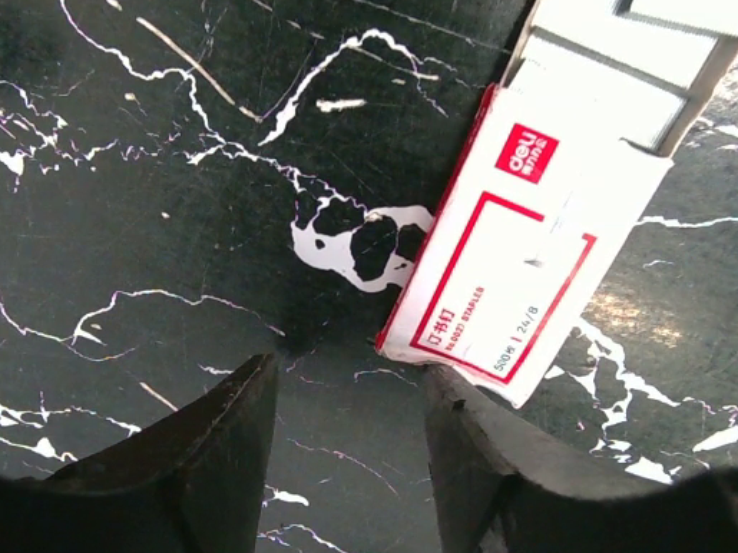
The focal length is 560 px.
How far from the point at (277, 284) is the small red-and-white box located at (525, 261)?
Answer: Measured point to point, the small red-and-white box located at (525, 261) and the point at (277, 284) are 6.4cm apart.
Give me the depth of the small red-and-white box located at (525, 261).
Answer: Along the camera's viewing axis, the small red-and-white box located at (525, 261) is 12.6cm out.
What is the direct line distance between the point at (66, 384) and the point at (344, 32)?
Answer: The 3D distance between the point at (66, 384) and the point at (344, 32) comes to 13.5cm.
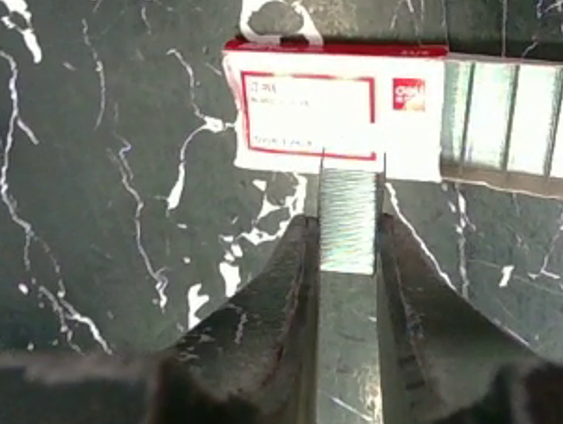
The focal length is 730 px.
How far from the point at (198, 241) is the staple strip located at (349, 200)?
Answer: Measured point to point, the staple strip located at (349, 200) and the point at (198, 241) are 14.0cm apart.
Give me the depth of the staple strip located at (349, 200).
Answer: Along the camera's viewing axis, the staple strip located at (349, 200) is 13.9cm out.
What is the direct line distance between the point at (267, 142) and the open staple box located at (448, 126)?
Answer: The 3D distance between the point at (267, 142) and the open staple box located at (448, 126) comes to 5.7cm.
